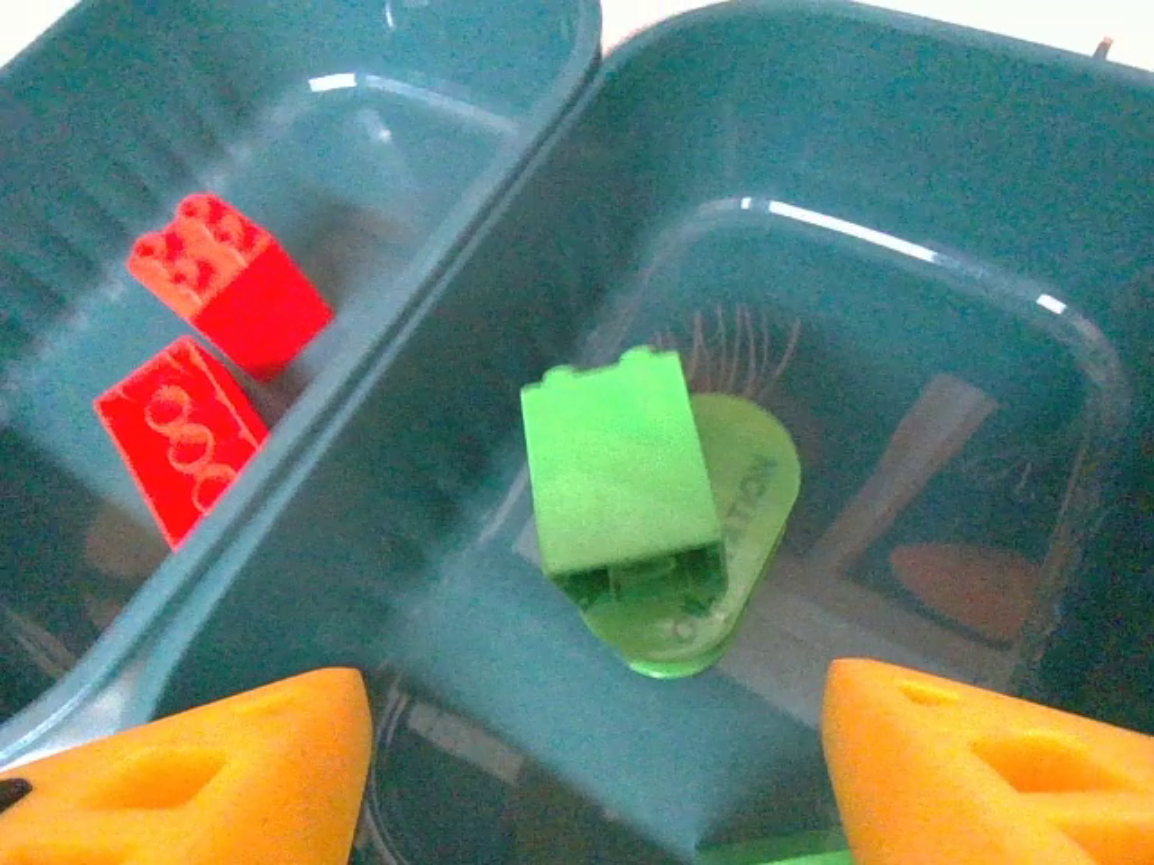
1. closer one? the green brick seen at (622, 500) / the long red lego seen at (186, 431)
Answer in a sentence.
Comparing how far the green brick seen at (622, 500) and the long red lego seen at (186, 431) are from the camera, the nearer is the green brick.
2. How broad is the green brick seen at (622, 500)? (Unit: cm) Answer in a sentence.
From the image, the width of the green brick seen at (622, 500) is estimated at 3.1 centimeters.
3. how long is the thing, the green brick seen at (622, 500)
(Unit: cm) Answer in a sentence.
The estimated length of the green brick seen at (622, 500) is 4.7 centimeters.
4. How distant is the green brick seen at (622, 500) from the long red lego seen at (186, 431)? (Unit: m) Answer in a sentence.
The straight-line distance between the long red lego seen at (186, 431) and the green brick seen at (622, 500) is 0.129 meters.
